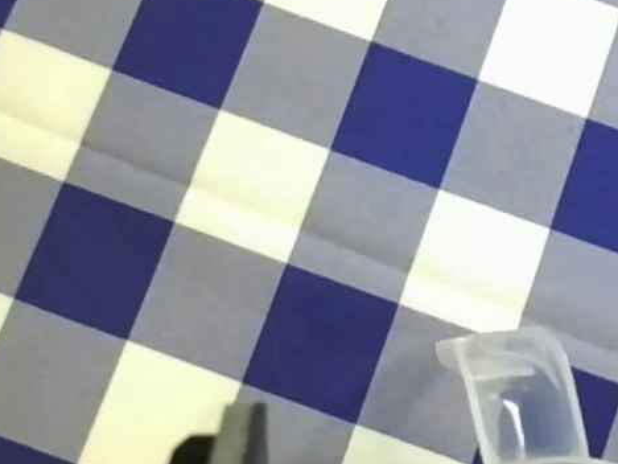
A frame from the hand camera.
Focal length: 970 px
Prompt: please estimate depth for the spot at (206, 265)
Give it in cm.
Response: The depth is 33.1 centimetres.

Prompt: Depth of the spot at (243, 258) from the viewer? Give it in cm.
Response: The camera is 33.2 centimetres from the spot at (243, 258).

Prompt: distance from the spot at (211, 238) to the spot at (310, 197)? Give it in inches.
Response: About 1.5 inches apart.

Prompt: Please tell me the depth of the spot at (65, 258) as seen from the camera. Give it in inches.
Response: Roughly 13.1 inches from the viewpoint.

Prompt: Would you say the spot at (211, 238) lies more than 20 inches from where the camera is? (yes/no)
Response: no

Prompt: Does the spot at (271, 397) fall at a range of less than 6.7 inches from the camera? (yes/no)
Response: no

